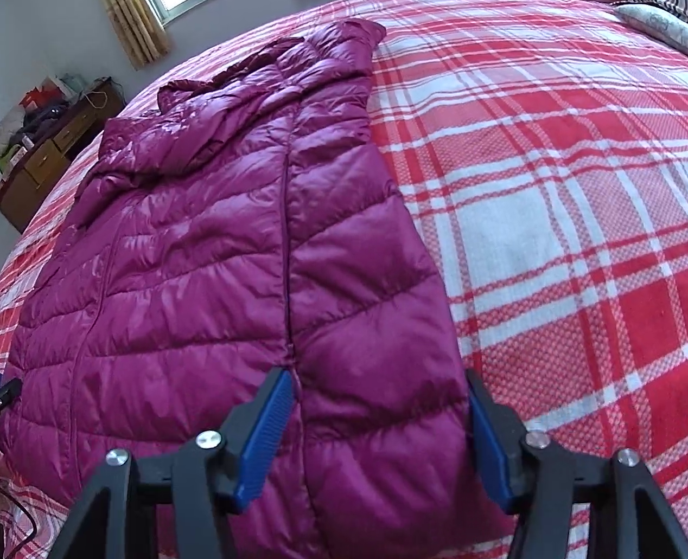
farther of pixel [503, 326] and pixel [196, 201]: pixel [196, 201]
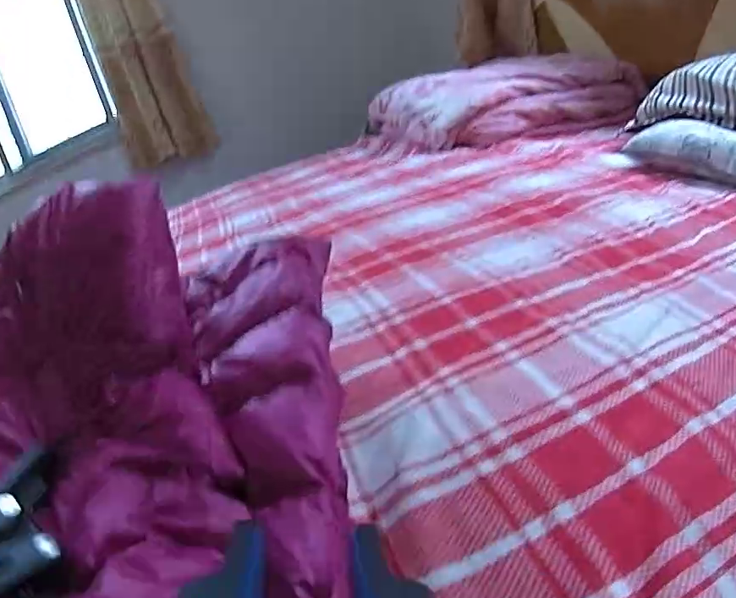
farther of pixel [565, 288] and pixel [642, 583]: pixel [565, 288]
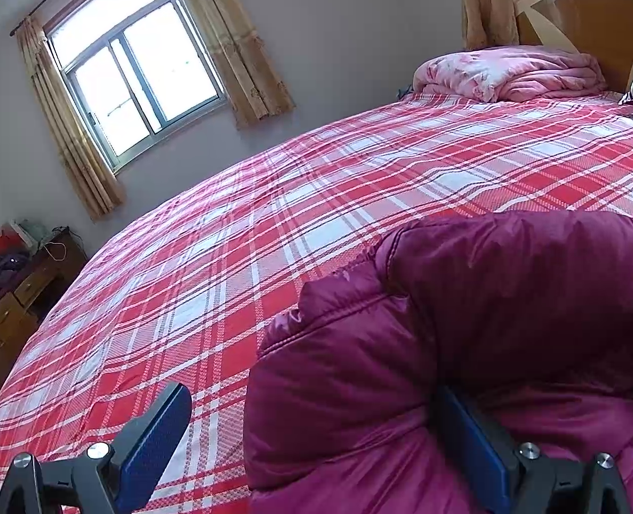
farther of pixel [170, 168] and pixel [129, 271]: pixel [170, 168]
